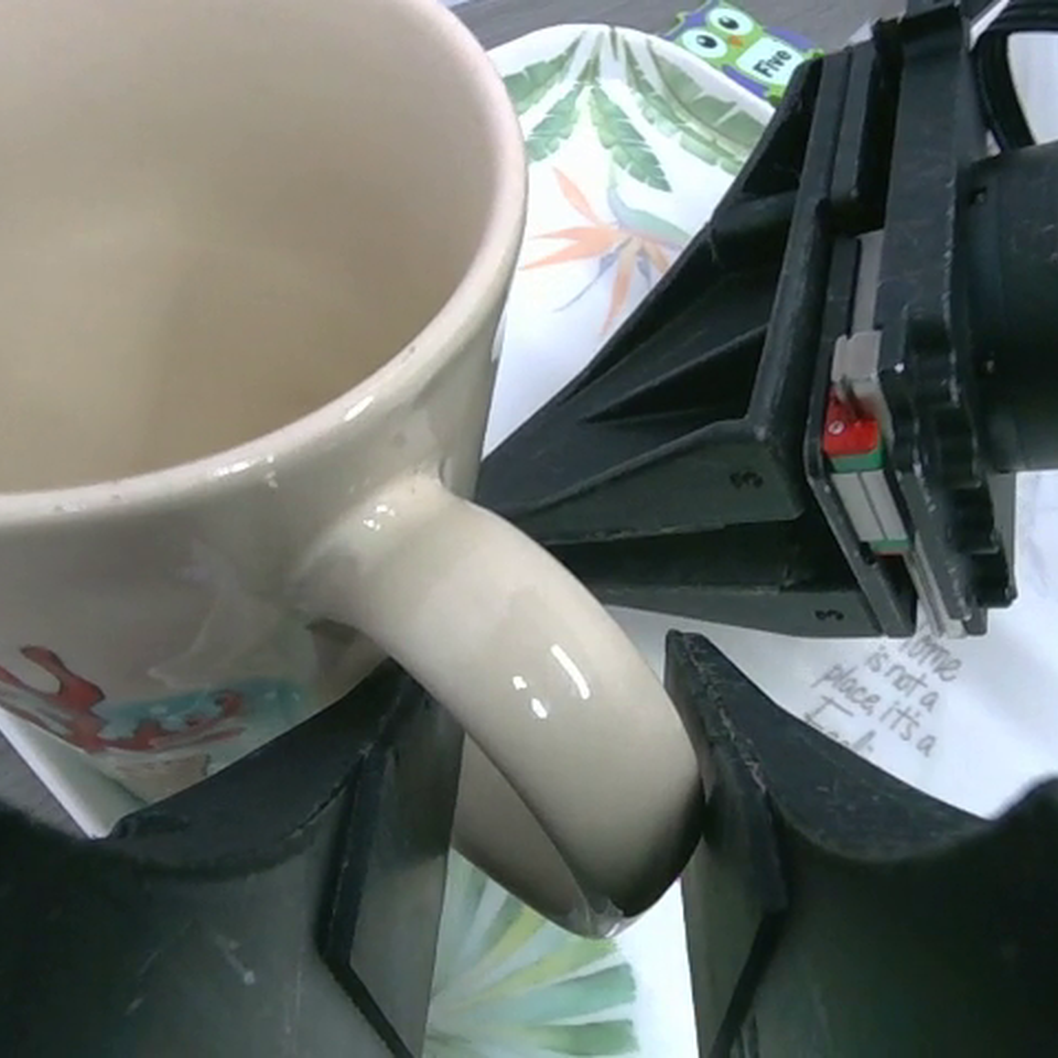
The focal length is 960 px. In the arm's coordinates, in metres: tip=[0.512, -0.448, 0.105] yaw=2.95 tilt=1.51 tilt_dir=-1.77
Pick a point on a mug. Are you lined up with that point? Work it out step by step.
Mug: pixel (80, 247)
Spot straight below the gripper: (508, 804)
Gap right in the image ≈ -0.077 m
Gap up in the image ≈ 0.042 m
Image right, in the arm's axes = (cos(yaw), sin(yaw)) = (cos(2.95), sin(2.95)) = (-0.982, 0.190)
Image up, in the arm's axes = (-sin(yaw), cos(yaw)) = (-0.190, -0.982)
Move = gap right · image right + gap up · image up = -0.077 · (-0.982, 0.190) + 0.042 · (-0.190, -0.982) = (0.068, -0.056) m
Target = tip + move = (0.512, -0.448) + (0.068, -0.056) = (0.580, -0.504) m
Distance to move = √(0.068² + (-0.056)²) = 0.088 m
Lined up (within 0.02 m)? 0.088 ≥ 0.02, so no
